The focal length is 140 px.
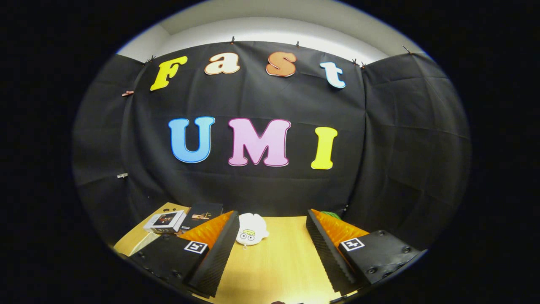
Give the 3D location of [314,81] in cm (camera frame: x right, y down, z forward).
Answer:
(25.6, -56.4, 73.9)

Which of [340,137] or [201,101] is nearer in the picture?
[201,101]

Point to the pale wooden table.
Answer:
(279, 270)

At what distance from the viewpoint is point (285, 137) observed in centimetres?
79.7

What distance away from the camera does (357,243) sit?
6.1 cm

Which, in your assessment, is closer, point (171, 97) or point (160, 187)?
point (171, 97)

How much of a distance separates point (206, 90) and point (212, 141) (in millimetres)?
366

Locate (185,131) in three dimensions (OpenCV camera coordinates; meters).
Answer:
(-0.545, -0.180, 0.711)

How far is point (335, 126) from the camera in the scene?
818mm

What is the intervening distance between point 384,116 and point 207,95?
1137 mm

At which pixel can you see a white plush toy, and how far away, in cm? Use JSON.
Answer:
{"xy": [251, 230], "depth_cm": 48.6}

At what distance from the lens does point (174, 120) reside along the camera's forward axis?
684 millimetres

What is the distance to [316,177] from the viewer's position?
0.868m

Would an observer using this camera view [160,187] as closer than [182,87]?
No

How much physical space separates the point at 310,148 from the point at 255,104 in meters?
0.447

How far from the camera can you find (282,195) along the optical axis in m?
0.854

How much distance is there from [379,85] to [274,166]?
1.009 metres

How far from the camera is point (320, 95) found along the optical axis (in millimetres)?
767

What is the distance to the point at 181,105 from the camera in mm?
672
